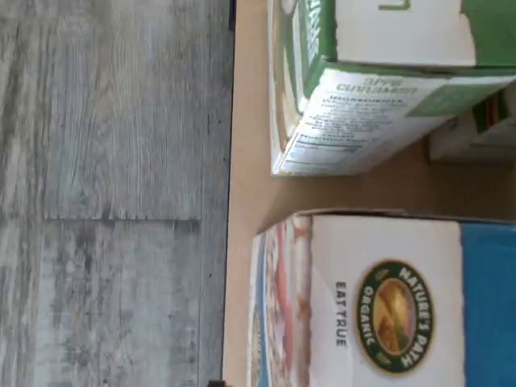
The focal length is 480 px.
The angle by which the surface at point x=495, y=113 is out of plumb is 2°.
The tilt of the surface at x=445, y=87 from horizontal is 89°.
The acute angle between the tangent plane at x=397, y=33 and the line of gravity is 86°.
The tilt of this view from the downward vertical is 7°.
